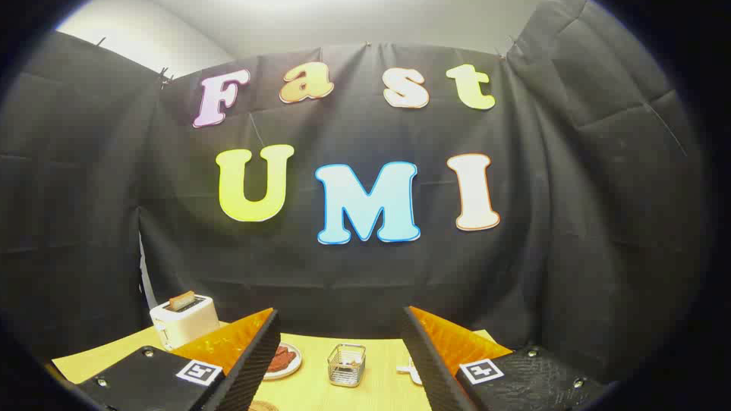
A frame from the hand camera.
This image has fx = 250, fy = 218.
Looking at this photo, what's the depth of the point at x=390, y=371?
Approximately 46.7 cm
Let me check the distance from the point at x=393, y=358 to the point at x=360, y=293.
Approximately 28.1 cm
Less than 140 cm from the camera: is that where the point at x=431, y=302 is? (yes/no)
Yes
